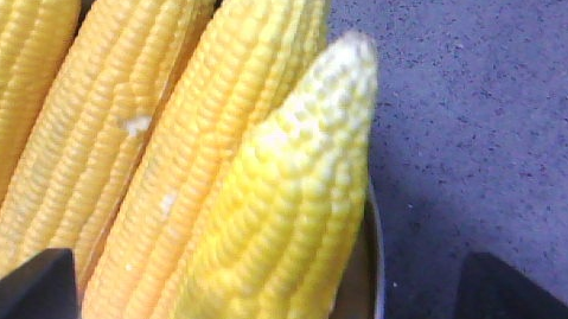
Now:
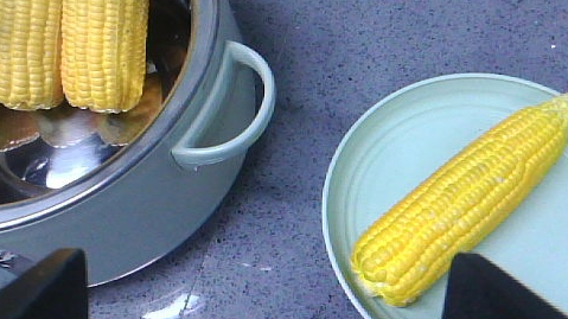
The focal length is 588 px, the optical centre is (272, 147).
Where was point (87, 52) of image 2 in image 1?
[129, 302]
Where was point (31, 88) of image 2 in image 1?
hidden
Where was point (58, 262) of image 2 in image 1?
on the gripper
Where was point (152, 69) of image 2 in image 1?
hidden
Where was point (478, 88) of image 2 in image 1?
out of view
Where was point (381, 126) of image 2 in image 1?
out of view
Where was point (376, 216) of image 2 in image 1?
out of view
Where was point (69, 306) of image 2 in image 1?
on the gripper
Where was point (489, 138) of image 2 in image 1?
out of view
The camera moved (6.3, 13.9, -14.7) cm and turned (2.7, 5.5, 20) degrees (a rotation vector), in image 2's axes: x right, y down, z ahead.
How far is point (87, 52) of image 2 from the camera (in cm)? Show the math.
Match in image 1: (129, 302)
Lens distortion: small
Without the rotation = (129, 302) rotated by (-2.7, -5.5, -20) degrees = (136, 387)
Parallax in y = 387 - 52 = 335 px
Pixels from centre = 387 - 147 = 240 px
Depth = (focal length × move down - pixels from centre × move ahead) / parallax = (588 × 13.9 - 240 × (-14.7)) / 335 = (8173.2 - (-3528)) / 335 = 11701.2 / 335 = 34.9 cm
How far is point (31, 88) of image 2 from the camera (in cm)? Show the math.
Match in image 1: hidden, so can't triangulate
Estimated depth ≈ 36.8 cm
